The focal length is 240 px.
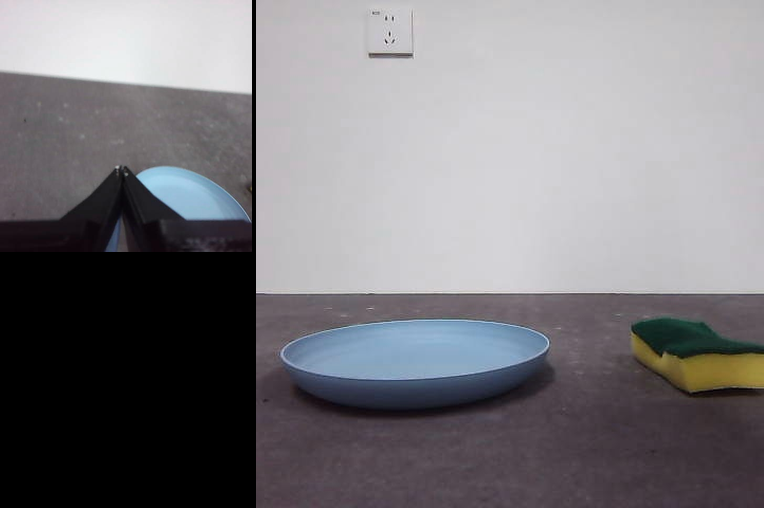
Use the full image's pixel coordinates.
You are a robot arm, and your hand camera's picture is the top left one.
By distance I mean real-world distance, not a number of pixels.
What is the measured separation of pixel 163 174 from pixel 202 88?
62.1 cm

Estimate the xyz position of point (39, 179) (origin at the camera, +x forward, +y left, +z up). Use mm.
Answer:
(380, 139, -85)

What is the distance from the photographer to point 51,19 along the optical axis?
2.193ft

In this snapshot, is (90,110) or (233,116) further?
(233,116)

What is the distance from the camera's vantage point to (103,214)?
0.271 feet

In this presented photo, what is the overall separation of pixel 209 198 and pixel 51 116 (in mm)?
373

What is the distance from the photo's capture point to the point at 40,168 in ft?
1.313

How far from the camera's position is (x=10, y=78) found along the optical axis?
0.672m

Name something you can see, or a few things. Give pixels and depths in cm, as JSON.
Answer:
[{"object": "plate", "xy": [186, 195], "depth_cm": 41.7}]

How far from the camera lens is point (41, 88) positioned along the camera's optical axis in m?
0.659

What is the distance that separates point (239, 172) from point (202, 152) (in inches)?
3.47

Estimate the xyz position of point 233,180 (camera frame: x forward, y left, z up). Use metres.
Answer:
(0.500, -0.223, -0.113)

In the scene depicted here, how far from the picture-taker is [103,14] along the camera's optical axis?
0.702 metres

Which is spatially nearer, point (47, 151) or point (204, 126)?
point (47, 151)

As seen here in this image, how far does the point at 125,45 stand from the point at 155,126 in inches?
12.28

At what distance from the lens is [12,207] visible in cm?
32.7

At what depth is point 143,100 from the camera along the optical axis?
0.747 metres

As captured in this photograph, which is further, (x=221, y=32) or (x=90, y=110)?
(x=221, y=32)
